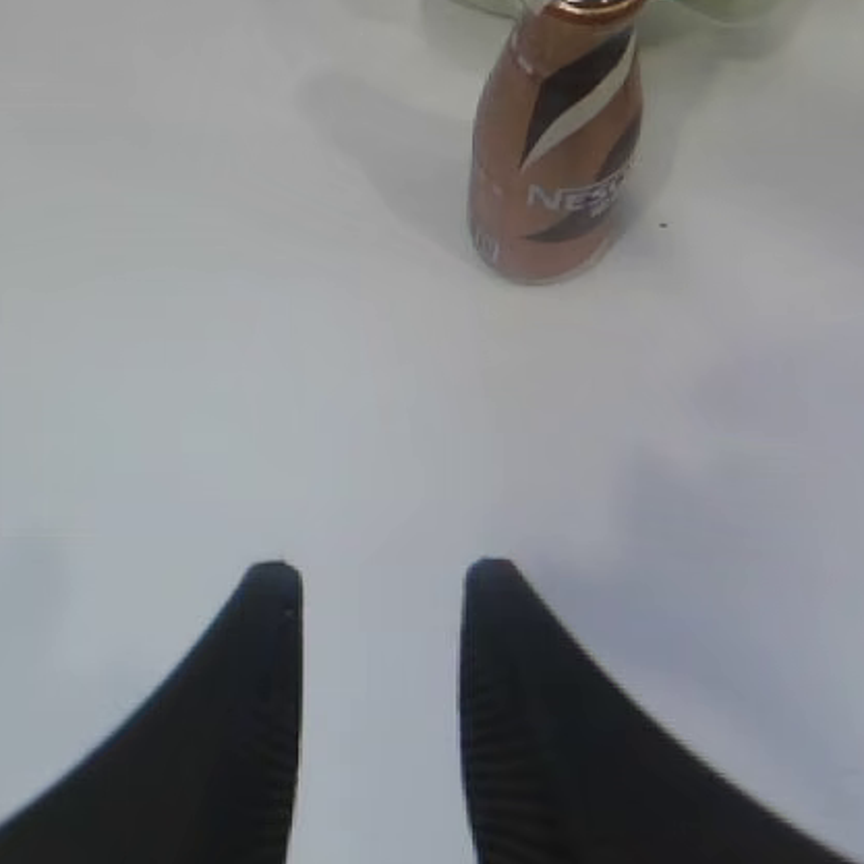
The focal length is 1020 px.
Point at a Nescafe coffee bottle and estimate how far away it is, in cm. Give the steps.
Position in the image: (560, 104)
Edge pixels: (487, 83), (642, 97)
Size in the image = sqrt((642 - 487)^2 + (97 - 83)^2) = 156 px
Physical size: about 5.1 cm
Distance = focal length * physical size / size in the image = 1020 * 5.1 / 156 = 33.3 cm
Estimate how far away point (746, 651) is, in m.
0.35
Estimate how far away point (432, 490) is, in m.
0.38
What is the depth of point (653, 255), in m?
0.42
